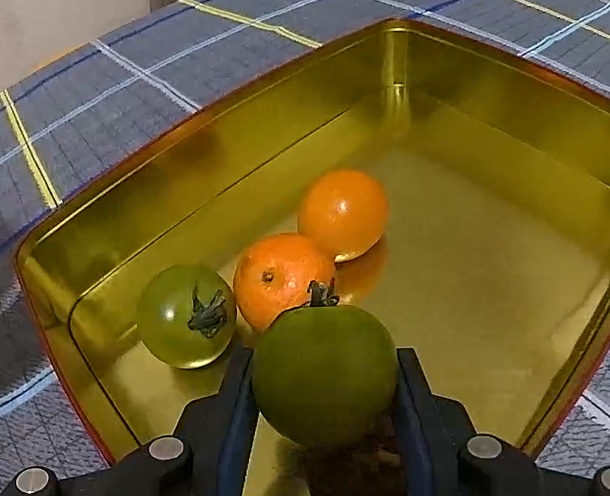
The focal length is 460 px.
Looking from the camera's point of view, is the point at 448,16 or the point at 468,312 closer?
the point at 468,312

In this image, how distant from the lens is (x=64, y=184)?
0.824ft

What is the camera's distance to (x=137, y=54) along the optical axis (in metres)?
0.358

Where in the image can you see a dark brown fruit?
(363, 486)

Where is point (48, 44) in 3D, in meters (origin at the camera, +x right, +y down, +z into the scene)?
(-0.869, -0.680, 1.244)

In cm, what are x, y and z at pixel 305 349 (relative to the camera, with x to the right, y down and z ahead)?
(0.0, 2.2, 9.8)

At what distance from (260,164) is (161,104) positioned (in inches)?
4.49

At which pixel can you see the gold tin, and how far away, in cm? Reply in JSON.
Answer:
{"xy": [474, 112], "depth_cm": 23.5}

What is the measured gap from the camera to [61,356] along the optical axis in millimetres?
127

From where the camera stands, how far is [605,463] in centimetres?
11.9

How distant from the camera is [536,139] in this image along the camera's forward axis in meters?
0.213

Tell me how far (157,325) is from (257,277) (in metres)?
0.038

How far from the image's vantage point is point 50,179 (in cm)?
25.7

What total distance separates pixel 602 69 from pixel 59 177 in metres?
0.390

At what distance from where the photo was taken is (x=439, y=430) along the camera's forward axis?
0.082 metres

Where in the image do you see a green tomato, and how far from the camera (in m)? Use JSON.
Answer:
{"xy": [324, 373], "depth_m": 0.096}

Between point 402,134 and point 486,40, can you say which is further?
point 486,40

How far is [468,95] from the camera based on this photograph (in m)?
0.230

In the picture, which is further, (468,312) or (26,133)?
(26,133)

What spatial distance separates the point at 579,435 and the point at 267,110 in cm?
19.2
